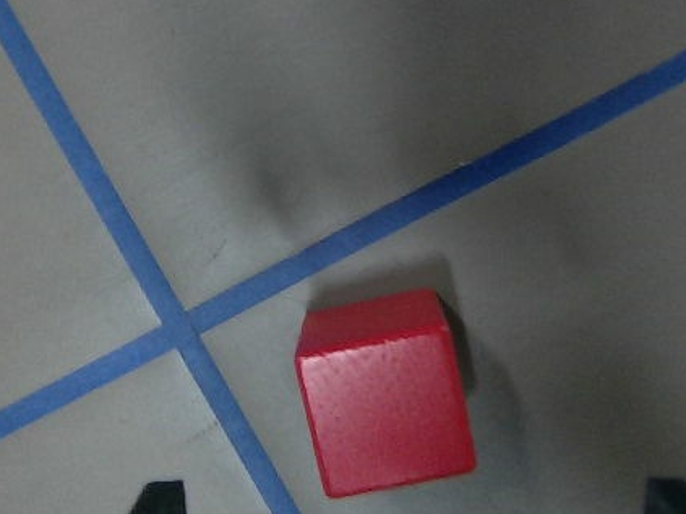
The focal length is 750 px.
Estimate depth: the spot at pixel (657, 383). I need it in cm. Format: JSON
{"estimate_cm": 27.6}
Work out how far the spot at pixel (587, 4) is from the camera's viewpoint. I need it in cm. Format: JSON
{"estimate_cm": 25.3}
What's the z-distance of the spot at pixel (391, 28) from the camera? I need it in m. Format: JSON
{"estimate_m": 0.257}
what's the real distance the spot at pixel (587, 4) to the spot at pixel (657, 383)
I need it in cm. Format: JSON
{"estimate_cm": 13.9}
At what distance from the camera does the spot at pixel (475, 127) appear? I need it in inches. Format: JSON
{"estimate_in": 10.3}
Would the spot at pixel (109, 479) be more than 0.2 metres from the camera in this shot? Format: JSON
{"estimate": true}
